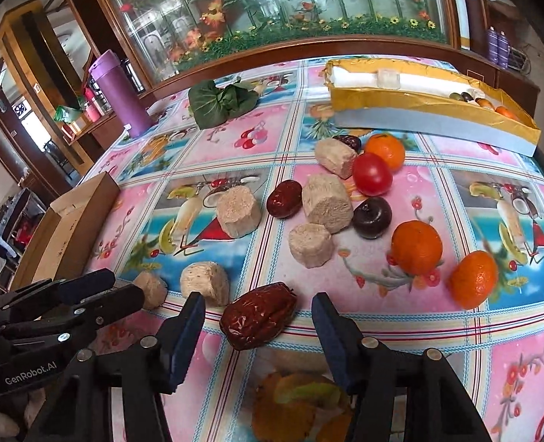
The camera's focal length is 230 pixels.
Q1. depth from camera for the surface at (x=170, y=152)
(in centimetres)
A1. 30.0 centimetres

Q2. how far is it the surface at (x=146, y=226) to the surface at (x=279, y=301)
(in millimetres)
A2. 165 millimetres

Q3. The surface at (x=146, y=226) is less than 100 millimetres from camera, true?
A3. no

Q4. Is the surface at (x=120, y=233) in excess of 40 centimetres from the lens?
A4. no

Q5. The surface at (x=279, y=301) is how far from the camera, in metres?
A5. 0.110 metres

